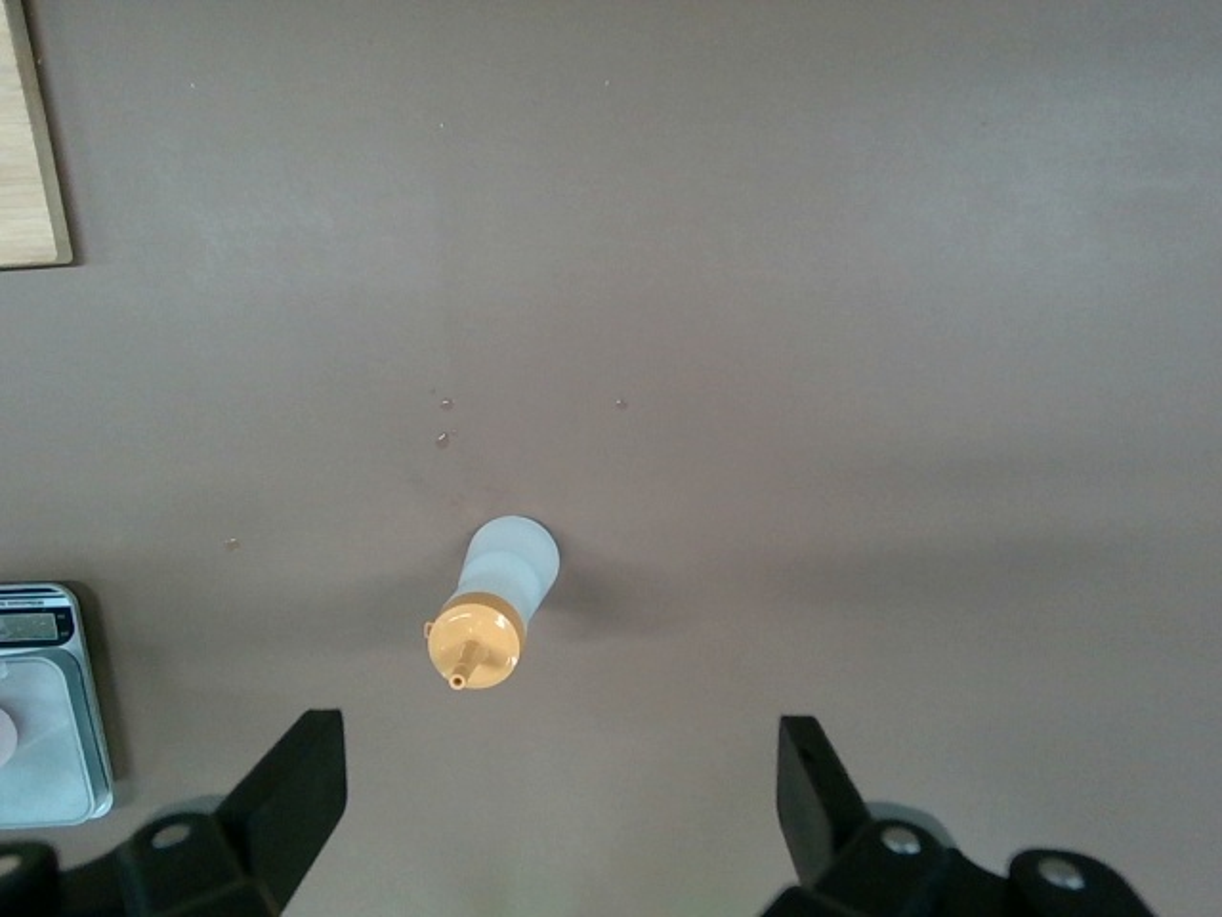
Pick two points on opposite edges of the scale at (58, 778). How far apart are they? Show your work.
True size ≈ 19.6 cm
Edge pixels: (56, 585), (56, 824)
Apparent size = 824 - 585 = 239 px
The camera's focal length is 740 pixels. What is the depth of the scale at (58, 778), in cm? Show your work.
Distance from the camera = focal length · true size / apparent size = 740 · 19.6 / 239 = 60.7 cm
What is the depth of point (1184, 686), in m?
0.593
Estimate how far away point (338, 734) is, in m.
0.163
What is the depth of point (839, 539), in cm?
57.3
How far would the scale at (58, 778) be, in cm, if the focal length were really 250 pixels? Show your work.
Distance from the camera = focal length · true size / apparent size = 250 · 19.6 / 239 = 20.5 cm
